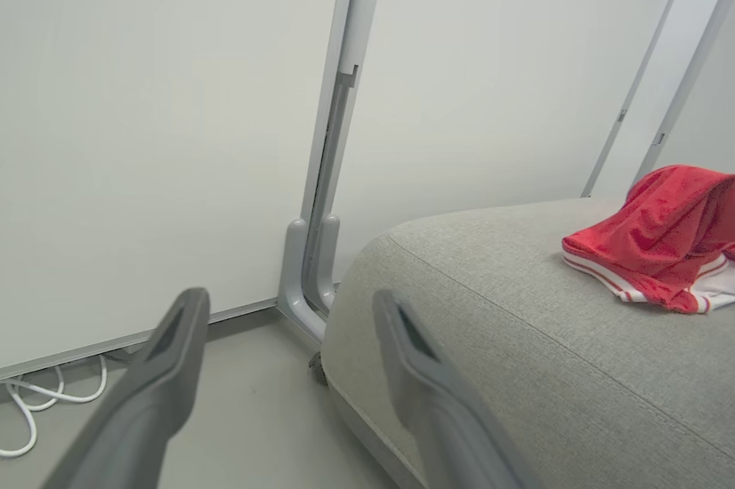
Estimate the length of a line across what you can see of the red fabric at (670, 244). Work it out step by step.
True span ≈ 13.2 cm
Edge pixels: (661, 169), (679, 311)
Apparent span = √((679 − 661)² + (311 − 169)²) = 143 px
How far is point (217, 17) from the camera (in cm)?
53.4
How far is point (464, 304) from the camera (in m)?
0.43
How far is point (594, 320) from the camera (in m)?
0.37
